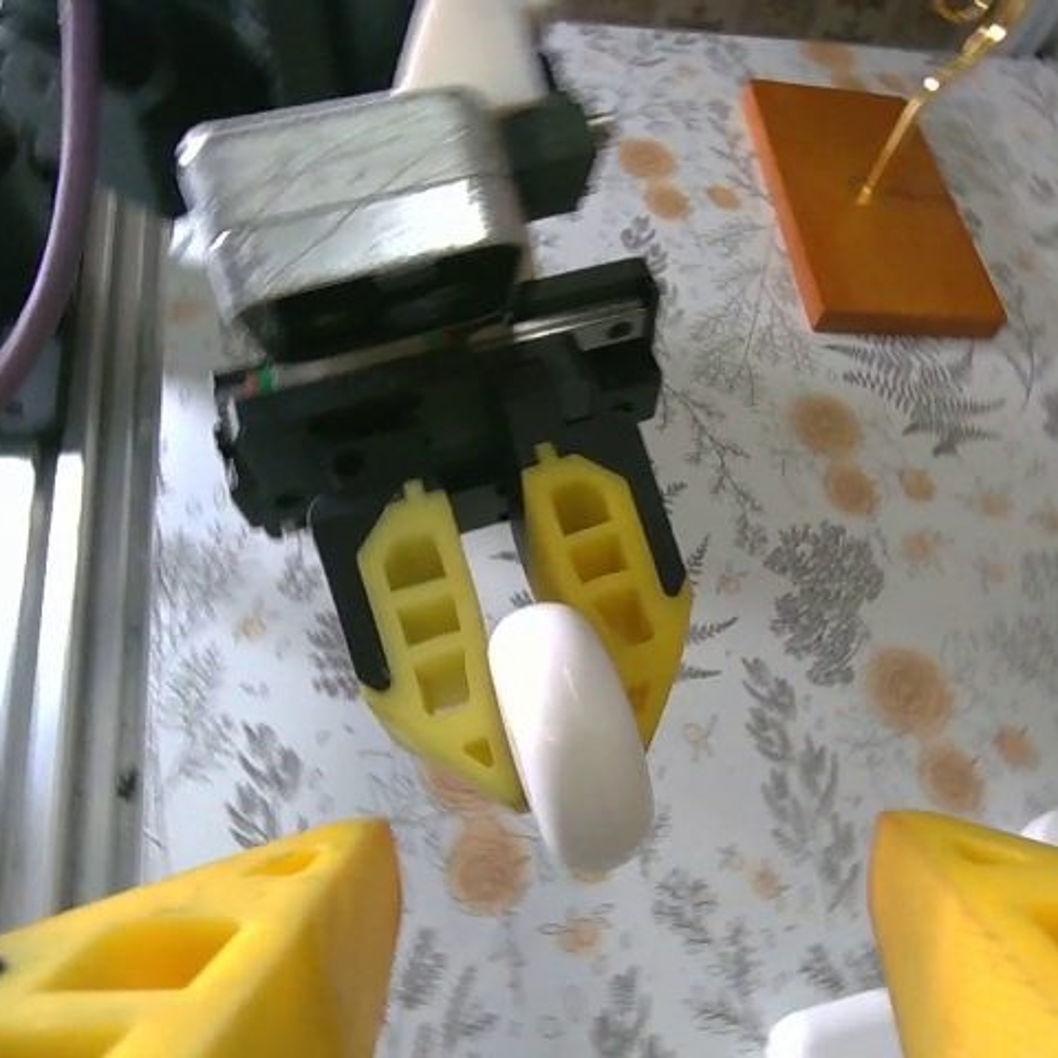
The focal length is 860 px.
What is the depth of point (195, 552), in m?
0.351
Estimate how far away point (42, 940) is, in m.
0.066
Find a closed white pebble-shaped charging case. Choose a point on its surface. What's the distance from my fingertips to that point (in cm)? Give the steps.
Where the fingertips would meet: at (636, 856), depth ≈ 9.3 cm
Closed white pebble-shaped charging case: at (569, 739), depth ≈ 14.5 cm
Forward = object depth - fingertip depth = 14.5 - 9.3 = 5.2 cm
Right of the fingertips ≈ -1.1 cm
Down from the fingertips ≈ 0.0 cm
Straight-line distance = sqrt(forward^2 + right^2 + down^2) = sqrt(5.2^2 + (-1.1)^2 + 0.0^2) = 5.3 cm
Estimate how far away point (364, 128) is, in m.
0.112
